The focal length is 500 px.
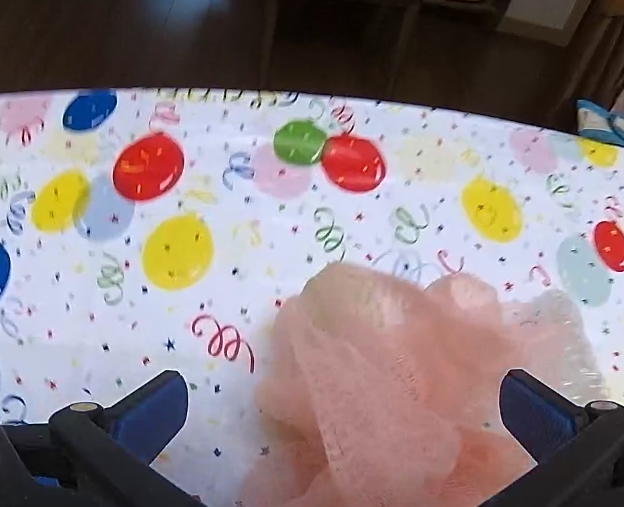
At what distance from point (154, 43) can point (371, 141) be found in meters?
1.43

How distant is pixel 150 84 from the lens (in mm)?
1367

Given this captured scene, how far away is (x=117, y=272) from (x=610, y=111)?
84.0cm

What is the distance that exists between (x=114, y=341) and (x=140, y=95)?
0.570 feet

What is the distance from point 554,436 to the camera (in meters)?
0.10

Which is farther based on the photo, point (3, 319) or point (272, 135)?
point (272, 135)

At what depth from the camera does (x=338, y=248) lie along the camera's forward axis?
10.61 inches

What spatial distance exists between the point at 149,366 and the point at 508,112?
4.922 ft

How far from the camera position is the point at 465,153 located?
32.0cm

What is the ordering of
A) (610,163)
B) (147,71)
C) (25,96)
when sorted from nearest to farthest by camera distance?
(25,96), (610,163), (147,71)

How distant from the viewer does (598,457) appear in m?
0.07

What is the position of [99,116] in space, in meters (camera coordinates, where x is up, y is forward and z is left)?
(0.090, 0.302, 0.141)

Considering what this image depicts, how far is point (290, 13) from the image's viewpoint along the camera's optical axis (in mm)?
1537

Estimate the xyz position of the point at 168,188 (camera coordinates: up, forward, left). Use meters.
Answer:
(0.037, 0.278, 0.083)

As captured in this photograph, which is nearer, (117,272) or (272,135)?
(117,272)

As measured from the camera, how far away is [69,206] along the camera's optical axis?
0.868ft

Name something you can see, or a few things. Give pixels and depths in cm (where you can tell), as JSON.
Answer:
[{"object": "balloon-print tablecloth", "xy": [149, 225], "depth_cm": 26.4}, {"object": "pink mesh bath pouf", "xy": [383, 386]}]

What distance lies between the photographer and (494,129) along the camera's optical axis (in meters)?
0.34
